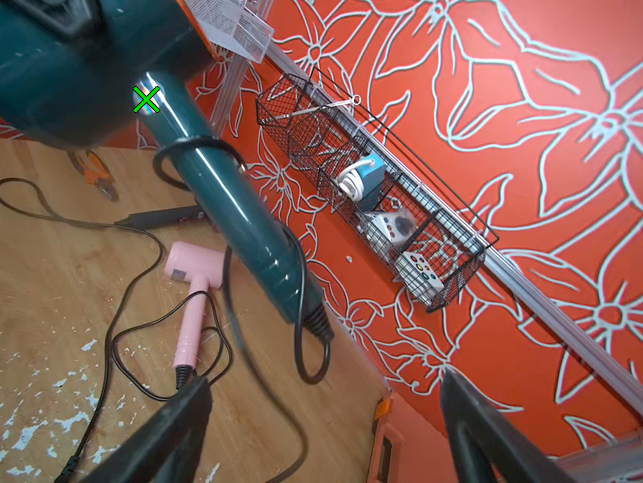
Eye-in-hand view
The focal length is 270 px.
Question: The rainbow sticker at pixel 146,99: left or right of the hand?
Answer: Left

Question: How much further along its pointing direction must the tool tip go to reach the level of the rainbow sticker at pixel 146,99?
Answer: 10.4 cm

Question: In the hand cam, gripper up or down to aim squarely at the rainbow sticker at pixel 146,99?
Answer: Up

